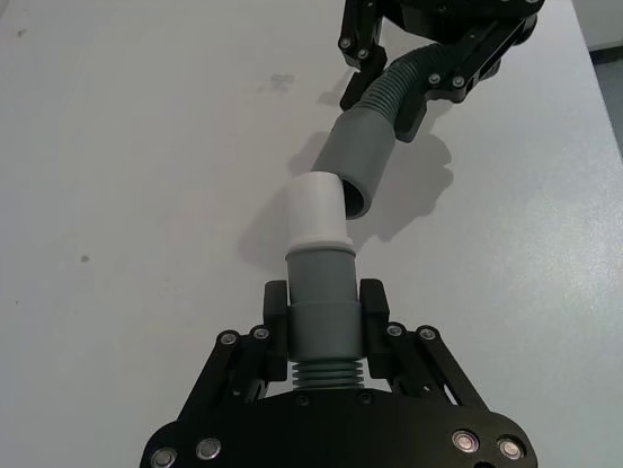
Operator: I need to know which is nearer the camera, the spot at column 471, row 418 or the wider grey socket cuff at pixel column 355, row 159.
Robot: The spot at column 471, row 418
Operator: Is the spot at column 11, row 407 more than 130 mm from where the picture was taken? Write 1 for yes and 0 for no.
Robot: 1
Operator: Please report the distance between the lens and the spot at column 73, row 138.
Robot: 310 mm
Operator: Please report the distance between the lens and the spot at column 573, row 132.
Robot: 279 mm
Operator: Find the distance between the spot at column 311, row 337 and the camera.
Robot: 135 mm
